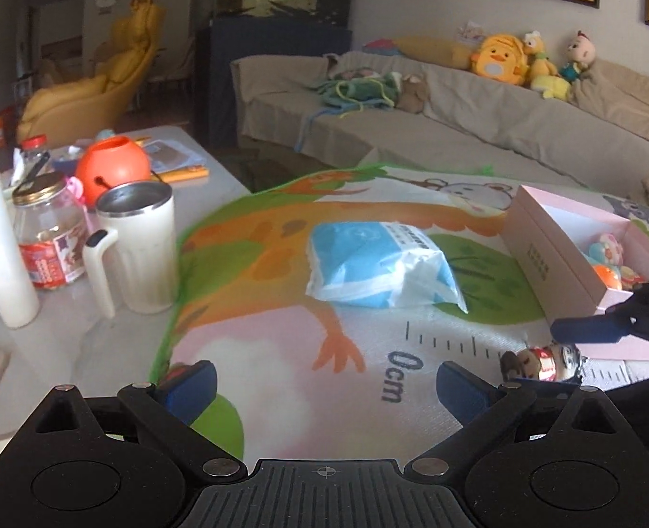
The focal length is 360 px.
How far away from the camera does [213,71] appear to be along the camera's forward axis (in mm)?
1770

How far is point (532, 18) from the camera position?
111.9 cm

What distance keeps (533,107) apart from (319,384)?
1.405 metres

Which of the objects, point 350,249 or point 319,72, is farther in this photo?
point 319,72

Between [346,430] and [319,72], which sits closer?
[346,430]

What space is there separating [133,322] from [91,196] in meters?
0.299

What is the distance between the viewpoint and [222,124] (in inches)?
77.36

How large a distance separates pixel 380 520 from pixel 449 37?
205.5cm

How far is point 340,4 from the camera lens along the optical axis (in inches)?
79.35

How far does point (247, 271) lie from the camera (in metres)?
0.346

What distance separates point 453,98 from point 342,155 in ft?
2.195

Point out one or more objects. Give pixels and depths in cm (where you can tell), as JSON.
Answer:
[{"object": "white mug", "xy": [137, 249], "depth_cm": 33.1}, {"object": "glass jar", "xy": [49, 231]}, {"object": "orange ball-shaped pot", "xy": [111, 164], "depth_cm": 52.1}]

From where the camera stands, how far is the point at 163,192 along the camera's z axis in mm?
353

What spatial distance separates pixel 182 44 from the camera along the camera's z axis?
313.0cm

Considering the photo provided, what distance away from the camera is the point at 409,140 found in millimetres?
1085

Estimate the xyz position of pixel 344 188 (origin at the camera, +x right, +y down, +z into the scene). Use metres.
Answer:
(0.032, -0.124, 0.580)

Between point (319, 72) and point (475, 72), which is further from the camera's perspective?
point (319, 72)

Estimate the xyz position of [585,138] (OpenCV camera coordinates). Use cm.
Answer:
(92.9, -46.0, 96.0)
